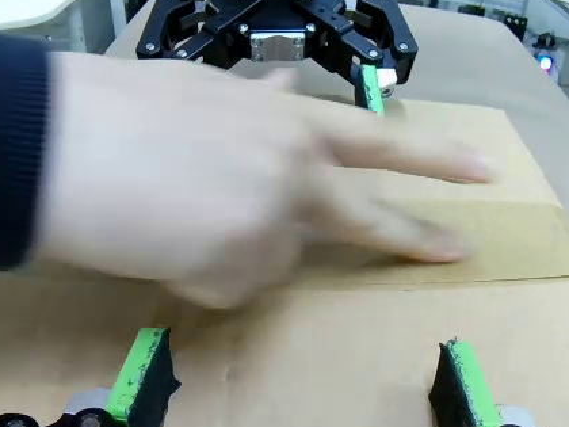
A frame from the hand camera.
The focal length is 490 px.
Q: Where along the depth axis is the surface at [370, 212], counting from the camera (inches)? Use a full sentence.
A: From the lens, the surface at [370, 212] is about 6.8 inches away.
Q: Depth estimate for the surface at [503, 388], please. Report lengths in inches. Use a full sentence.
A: The distance from the camera to the surface at [503, 388] is 5.5 inches.
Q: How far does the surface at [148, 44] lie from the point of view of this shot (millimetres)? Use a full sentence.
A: Along the camera's viewing axis, the surface at [148, 44] is 246 millimetres out.
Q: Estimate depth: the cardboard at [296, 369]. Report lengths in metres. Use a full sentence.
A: The z-distance from the camera to the cardboard at [296, 369] is 0.145 metres.
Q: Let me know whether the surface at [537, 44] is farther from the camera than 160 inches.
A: No
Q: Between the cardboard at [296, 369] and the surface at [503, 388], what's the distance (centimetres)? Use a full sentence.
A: The Euclidean distance from the cardboard at [296, 369] to the surface at [503, 388] measures 6.7 centimetres.
